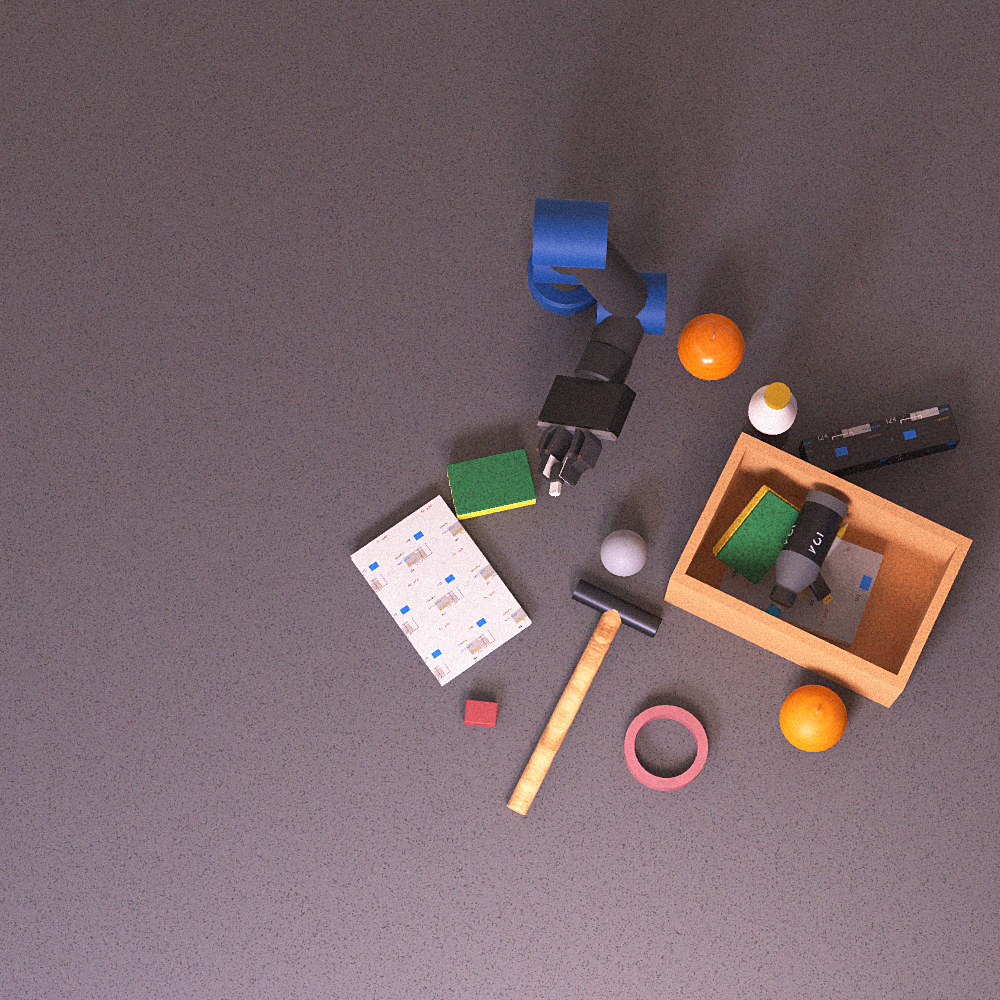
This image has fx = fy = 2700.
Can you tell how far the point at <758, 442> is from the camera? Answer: roughly 3.21 metres
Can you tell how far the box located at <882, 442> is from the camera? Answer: roughly 3.29 metres
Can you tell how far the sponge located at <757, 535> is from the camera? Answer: roughly 3.22 metres
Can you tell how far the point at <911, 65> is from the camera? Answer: roughly 3.46 metres
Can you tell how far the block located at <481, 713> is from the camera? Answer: roughly 3.23 metres
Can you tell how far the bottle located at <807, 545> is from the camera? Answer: roughly 3.17 metres
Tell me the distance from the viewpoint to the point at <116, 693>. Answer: roughly 3.26 metres
